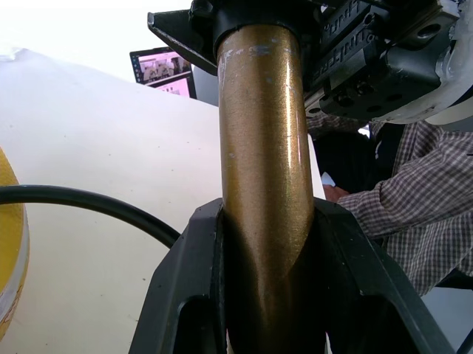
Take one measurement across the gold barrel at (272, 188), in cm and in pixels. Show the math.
Actual span ~ 2.4 cm
Edge pixels: (223, 190), (311, 187)
Span in pixels = sqrt((311 - 223)**2 + (190 - 187)**2) = 88 px
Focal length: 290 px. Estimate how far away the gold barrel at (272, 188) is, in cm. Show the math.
Distance from the camera = focal length * actual span / span in pixels = 290 * 2.4 / 88 = 7.9 cm
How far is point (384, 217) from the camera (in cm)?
61.4
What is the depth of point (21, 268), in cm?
13.1
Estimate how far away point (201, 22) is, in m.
0.10
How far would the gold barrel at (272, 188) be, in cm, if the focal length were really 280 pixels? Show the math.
Distance from the camera = focal length * actual span / span in pixels = 280 * 2.4 / 88 = 7.6 cm
